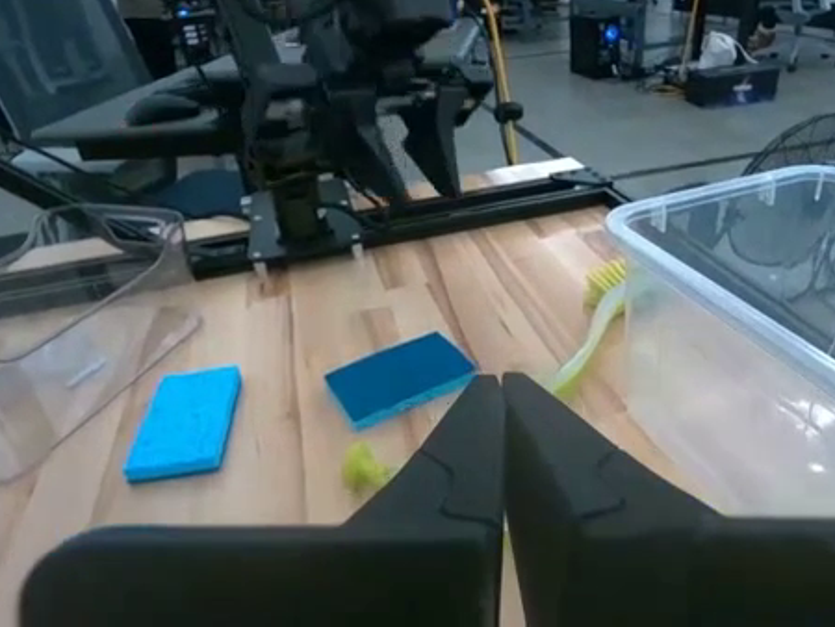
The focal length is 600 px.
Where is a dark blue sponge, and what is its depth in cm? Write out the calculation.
Pixel: (418, 370)
Opposite edges: (340, 403), (459, 352)
Size in the image = sqrt((459 - 340)^2 + (403 - 352)^2) = 129 px
Actual size: about 10.3 cm
Distance from the camera = focal length * actual size / size in the image = 600 * 10.3 / 129 = 47.9 cm
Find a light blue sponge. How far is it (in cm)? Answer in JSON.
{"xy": [179, 447], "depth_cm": 41.4}
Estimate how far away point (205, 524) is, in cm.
39.3
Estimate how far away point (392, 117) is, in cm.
44.0
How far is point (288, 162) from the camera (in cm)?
62.1
